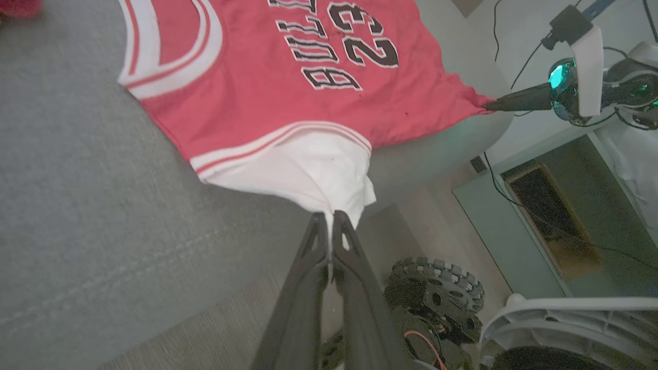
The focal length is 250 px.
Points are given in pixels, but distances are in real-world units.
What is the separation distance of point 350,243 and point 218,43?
8.47 inches

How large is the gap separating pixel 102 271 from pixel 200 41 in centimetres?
18.3

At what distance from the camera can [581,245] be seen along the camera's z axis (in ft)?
2.632

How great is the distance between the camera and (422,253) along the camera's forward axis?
746mm

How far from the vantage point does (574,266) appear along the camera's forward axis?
0.777 meters

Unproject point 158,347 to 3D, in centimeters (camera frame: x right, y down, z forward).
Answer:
(-26.0, 22.9, 36.9)

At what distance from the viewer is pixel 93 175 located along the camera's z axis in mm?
146

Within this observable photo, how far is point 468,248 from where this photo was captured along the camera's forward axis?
2.814ft

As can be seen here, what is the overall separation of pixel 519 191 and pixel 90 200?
1036 millimetres

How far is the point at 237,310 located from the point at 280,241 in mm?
292

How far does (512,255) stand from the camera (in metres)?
0.862

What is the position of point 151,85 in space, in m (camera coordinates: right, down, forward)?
(-0.126, -0.079, 0.173)

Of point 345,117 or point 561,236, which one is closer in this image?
point 345,117

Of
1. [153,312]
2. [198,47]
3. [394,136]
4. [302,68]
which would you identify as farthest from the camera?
[394,136]

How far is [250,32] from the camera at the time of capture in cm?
23.1

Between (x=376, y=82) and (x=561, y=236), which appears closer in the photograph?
(x=376, y=82)

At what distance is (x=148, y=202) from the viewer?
16.0 centimetres

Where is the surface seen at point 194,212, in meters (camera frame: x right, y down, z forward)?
(-0.095, 0.011, 0.176)

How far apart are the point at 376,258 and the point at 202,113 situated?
0.569m

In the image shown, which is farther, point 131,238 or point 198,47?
point 198,47

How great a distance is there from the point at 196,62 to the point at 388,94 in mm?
202

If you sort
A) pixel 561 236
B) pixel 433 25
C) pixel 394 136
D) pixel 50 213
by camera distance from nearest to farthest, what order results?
pixel 50 213
pixel 394 136
pixel 433 25
pixel 561 236

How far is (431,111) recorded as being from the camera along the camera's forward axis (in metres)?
0.321
